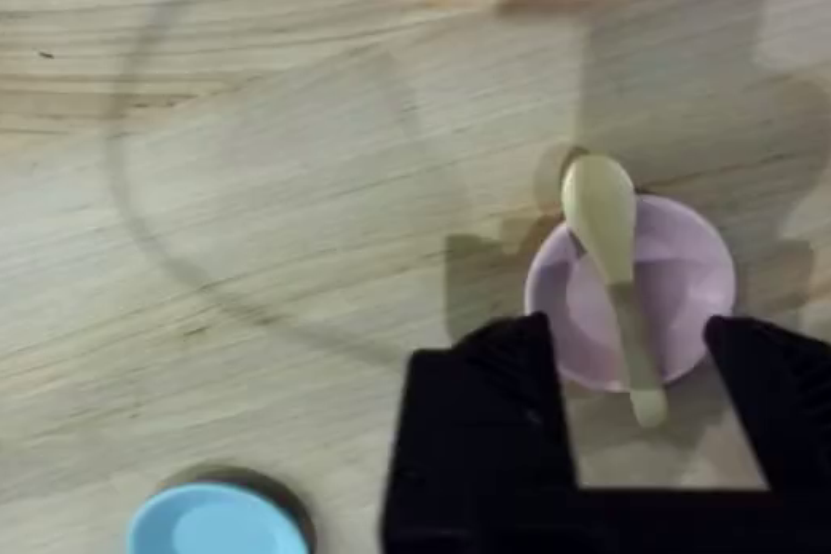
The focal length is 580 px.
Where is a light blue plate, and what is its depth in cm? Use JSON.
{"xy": [206, 529], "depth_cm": 26.4}
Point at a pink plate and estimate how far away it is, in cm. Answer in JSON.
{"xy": [685, 277], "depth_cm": 22.2}
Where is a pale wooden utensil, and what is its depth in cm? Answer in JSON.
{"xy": [600, 198], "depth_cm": 19.9}
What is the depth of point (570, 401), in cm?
24.8
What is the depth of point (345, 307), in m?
0.231
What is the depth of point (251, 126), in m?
0.206
